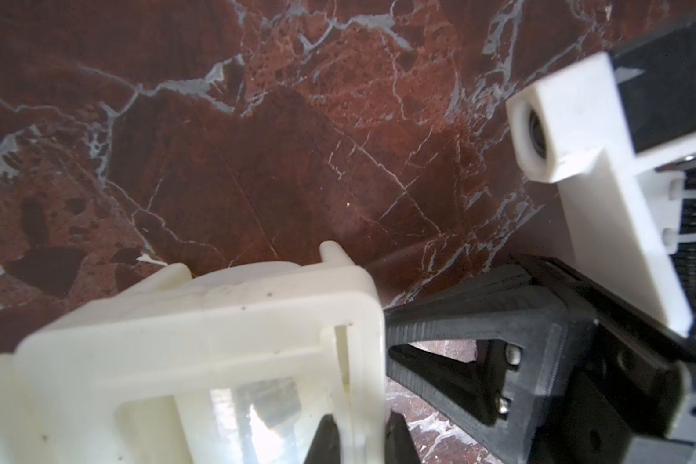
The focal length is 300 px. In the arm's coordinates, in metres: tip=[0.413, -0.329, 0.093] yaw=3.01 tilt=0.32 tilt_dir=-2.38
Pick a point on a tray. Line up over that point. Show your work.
Tray: at (227, 338)
Where the gripper would land: (364, 429)
Gap right in the image ~ -0.037 m
Gap up in the image ~ 0.035 m
Image right, in the arm's axes = (cos(yaw), sin(yaw)) = (cos(3.01), sin(3.01)) = (-0.991, 0.131)
Image up, in the arm's axes = (-sin(yaw), cos(yaw)) = (-0.131, -0.991)
Move = gap right * image right + gap up * image up = -0.037 * (-0.991, 0.131) + 0.035 * (-0.131, -0.991) = (0.032, -0.040) m
New position = tip + move = (0.413, -0.329) + (0.032, -0.040) = (0.445, -0.369) m
Length of the move = sqrt(0.032**2 + (-0.040)**2) = 0.051 m
Lined up already (within 0.02 m)? 0.051 >= 0.02, so no
